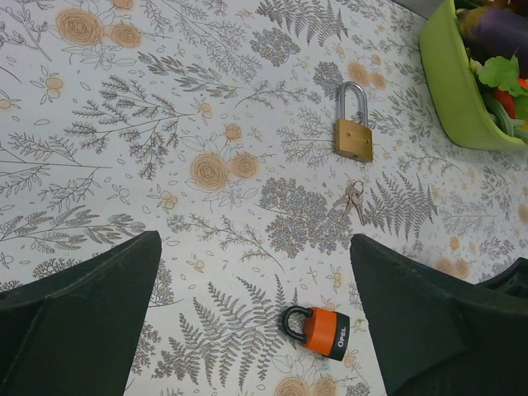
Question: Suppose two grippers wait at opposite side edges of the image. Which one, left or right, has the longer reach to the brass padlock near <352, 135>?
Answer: left

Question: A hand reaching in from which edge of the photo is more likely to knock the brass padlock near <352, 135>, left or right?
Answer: right

